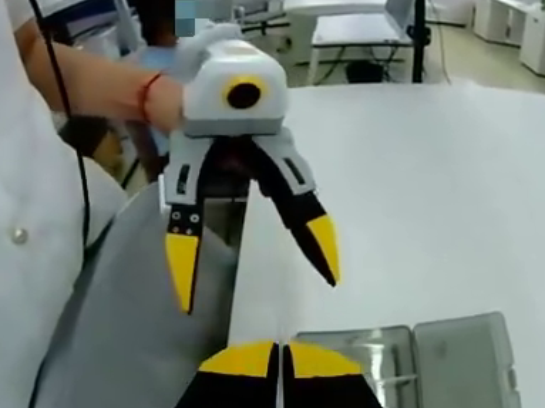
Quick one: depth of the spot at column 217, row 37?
Around 190 mm.

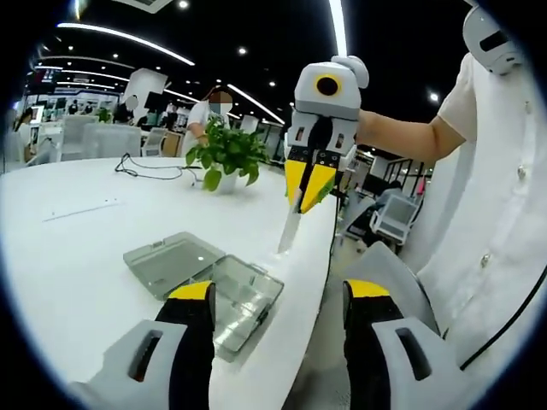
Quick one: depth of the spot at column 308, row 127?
Around 190 mm.

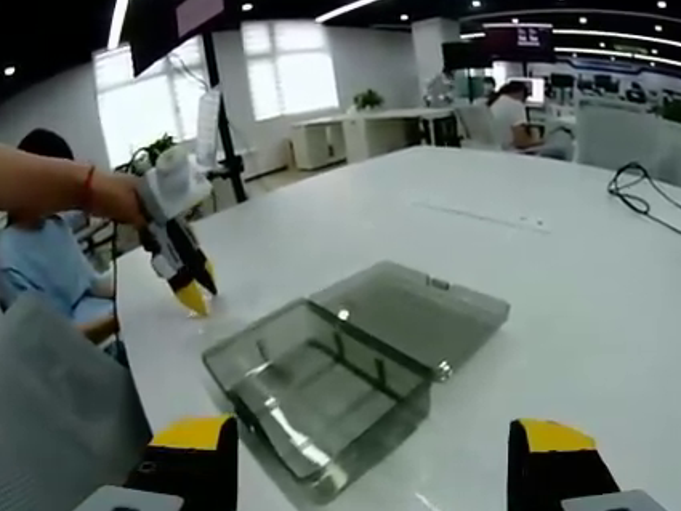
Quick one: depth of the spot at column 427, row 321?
Around 292 mm.

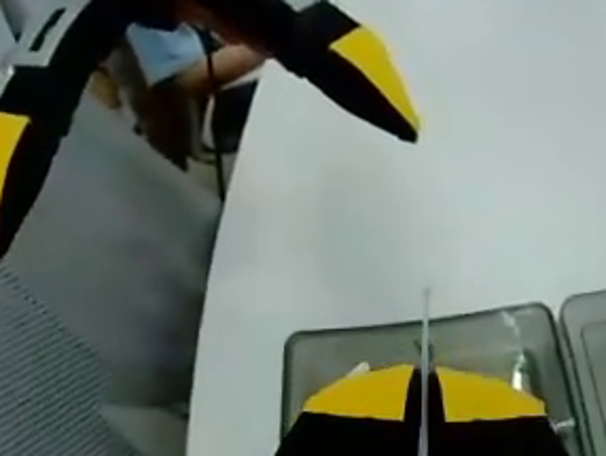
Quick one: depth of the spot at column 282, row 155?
Around 343 mm.

